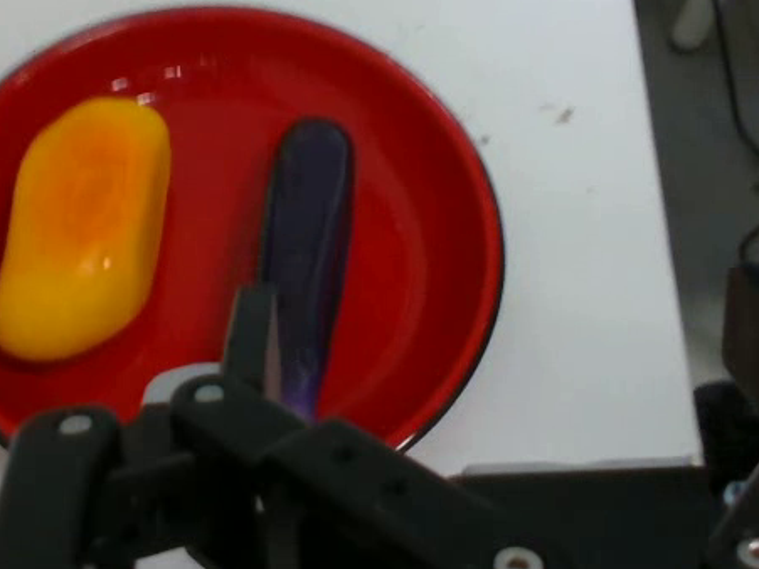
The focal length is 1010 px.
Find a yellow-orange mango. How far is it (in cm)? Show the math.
Location: (86, 226)
Endpoints: (57, 361), (112, 97)
Size in pixels = √((112 − 57)² + (361 − 97)²) = 270 px
Actual size ≈ 11.7 cm
Depth = focal length × actual size / size in pixels = 1010 × 11.7 / 270 = 43.8 cm
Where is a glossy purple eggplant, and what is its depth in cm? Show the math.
Location: (307, 226)
Endpoints: (259, 261), (344, 272)
Size in pixels = √((344 − 259)² + (272 − 261)²) = 86 px
Actual size ≈ 3.7 cm
Depth = focal length × actual size / size in pixels = 1010 × 3.7 / 86 = 43.5 cm
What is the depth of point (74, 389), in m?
0.419
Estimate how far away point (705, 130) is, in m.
1.273
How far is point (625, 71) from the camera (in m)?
0.550
